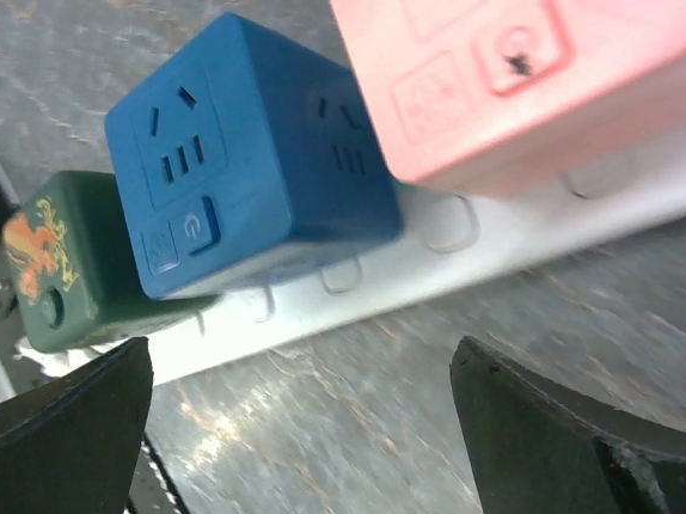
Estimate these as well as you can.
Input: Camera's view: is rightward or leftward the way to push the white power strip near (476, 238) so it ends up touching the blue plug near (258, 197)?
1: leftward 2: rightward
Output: 1: leftward
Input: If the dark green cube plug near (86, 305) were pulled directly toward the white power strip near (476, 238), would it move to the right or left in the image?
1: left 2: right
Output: 2: right
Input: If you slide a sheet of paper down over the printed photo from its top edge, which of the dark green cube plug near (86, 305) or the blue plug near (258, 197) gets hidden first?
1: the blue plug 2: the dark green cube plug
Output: 1: the blue plug
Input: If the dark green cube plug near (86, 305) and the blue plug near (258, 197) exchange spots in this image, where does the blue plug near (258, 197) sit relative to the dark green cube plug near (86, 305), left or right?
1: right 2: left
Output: 2: left
